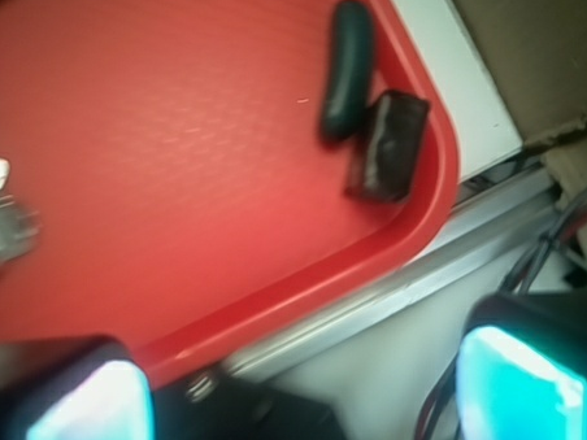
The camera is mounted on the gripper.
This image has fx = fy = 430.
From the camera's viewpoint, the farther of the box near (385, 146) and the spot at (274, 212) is the spot at (274, 212).
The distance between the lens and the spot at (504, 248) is 231 mm.
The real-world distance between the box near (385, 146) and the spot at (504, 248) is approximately 98 mm.
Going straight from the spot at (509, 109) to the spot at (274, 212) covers 145 mm.
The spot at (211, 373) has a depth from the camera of 206 mm.
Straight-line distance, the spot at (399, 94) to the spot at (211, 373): 159 mm.
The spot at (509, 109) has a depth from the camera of 234 mm.
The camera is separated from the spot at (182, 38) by 220 mm.
